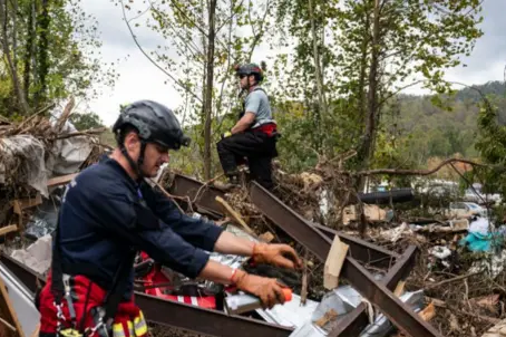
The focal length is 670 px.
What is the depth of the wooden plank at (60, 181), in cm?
777.0
